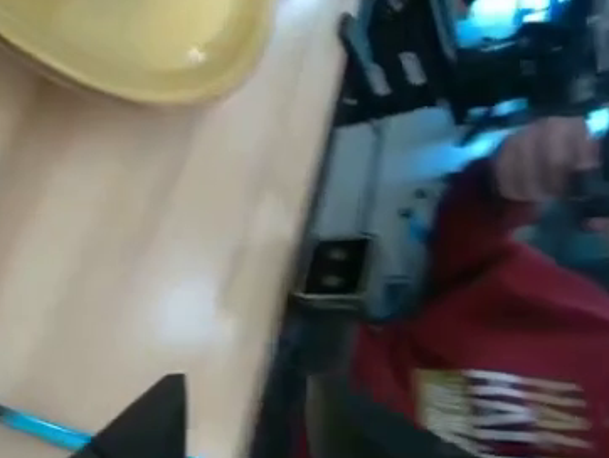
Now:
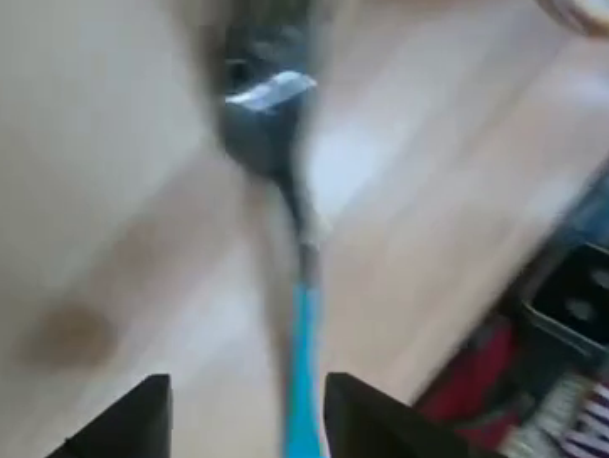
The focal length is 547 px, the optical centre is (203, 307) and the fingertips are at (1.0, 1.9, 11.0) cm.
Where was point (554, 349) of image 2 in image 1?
[332, 315]
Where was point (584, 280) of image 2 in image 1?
[327, 261]
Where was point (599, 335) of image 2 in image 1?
[350, 290]
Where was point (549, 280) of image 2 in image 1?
[310, 271]
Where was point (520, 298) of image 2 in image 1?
[295, 293]
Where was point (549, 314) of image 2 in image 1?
[316, 292]
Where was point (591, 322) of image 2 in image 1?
[342, 285]
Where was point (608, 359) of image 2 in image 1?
[366, 305]
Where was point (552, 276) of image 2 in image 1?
[311, 268]
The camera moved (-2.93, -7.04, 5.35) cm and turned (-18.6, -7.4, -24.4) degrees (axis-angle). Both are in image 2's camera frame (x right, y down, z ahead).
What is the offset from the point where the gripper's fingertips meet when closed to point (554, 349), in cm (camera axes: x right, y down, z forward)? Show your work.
Same point in image 1: (332, 315)
Lens distortion: small
Without the rotation = (332, 315) rotated by (18.6, 7.4, 24.4) degrees = (436, 208)
Parallax in y = 208 - 349 = -141 px
Pixels from centre = 208 - 307 = -99 px
Depth = (focal length × move down - pixels from centre × move ahead) / parallax = (547 × (-7.04) - (-99) × 5.35) / (-141) = (-3850.88 - (-529.65)) / (-141) = -3321.23 / (-141) = 23.6 cm
Right of the camera ≈ 15.4 cm
Down from the camera ≈ 1.8 cm
From the fingertips = (right, down, depth) - fingertips = (15.4, 1.8, 23.6) - (1.0, 1.9, 11.0) = (14.4, -0.1, 12.6) cm
Between the fingers? no
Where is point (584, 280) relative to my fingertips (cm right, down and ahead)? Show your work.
Same point in image 1: (327, 261)
Lens distortion: small
Without the rotation = (327, 261) rotated by (18.6, 7.4, 24.4) degrees = (463, 150)
Parallax in y = 150 - 280 = -130 px
Pixels from centre = 150 - 307 = -157 px
Depth = (focal length × move down - pixels from centre × move ahead) / parallax = (547 × (-7.04) - (-157) × 5.35) / (-130) = (-3850.88 - (-839.95)) / (-130) = -3010.93 / (-130) = 23.2 cm
Right of the camera ≈ 16.4 cm
Down from the camera ≈ -1.1 cm
From the fingertips = (right, down, depth) - fingertips = (16.4, -1.1, 23.2) - (1.0, 1.9, 11.0) = (15.4, -3.0, 12.2) cm
Between the fingers? no
